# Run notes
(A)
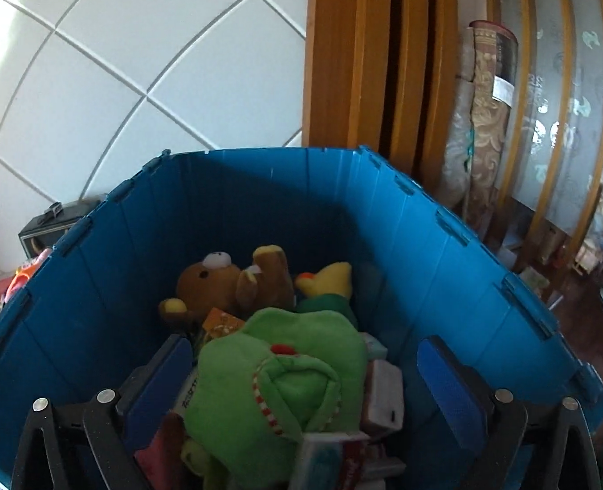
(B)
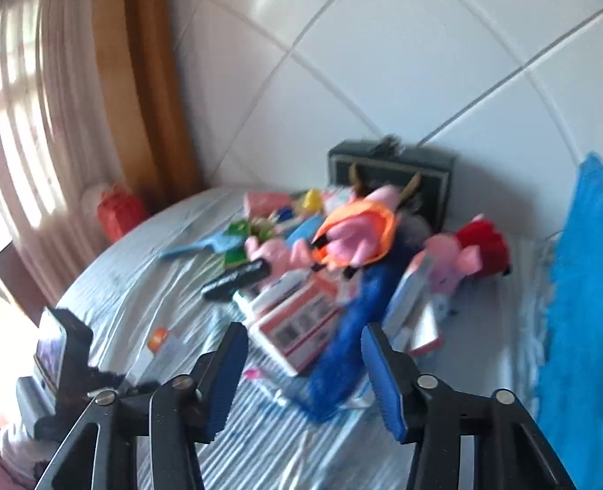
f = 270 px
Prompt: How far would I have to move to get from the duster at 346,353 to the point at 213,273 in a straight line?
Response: ~35.2 centimetres

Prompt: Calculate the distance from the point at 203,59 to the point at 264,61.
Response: ~24.8 centimetres

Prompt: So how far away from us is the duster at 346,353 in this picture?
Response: ~31.2 centimetres

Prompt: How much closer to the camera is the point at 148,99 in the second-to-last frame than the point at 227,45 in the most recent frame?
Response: 8.7 centimetres

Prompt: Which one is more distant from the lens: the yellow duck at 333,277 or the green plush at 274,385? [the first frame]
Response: the yellow duck

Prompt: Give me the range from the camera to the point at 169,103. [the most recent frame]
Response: ~76.4 centimetres

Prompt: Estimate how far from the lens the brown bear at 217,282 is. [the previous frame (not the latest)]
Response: ~35.6 centimetres

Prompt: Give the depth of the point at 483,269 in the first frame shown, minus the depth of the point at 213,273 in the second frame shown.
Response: -36.4 centimetres

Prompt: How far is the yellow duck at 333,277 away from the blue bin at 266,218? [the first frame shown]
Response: ~19.4 centimetres

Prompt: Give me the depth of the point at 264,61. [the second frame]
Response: ~65.6 centimetres

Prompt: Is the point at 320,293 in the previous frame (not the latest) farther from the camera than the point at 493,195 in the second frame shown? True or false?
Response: false

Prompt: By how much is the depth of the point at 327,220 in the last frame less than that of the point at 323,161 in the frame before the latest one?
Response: 12.2 centimetres

